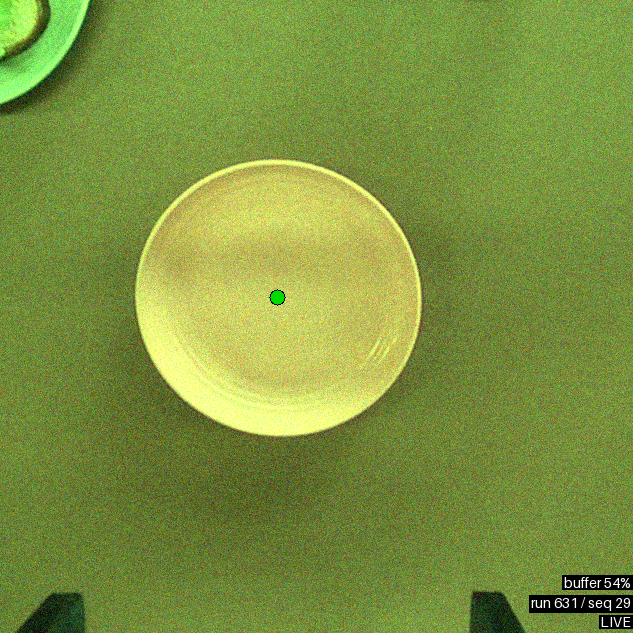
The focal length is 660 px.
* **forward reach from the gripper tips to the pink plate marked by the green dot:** 31.9 centimeters
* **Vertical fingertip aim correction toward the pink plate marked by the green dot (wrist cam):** Up
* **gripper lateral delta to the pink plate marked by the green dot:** Left by 2.2 centimeters
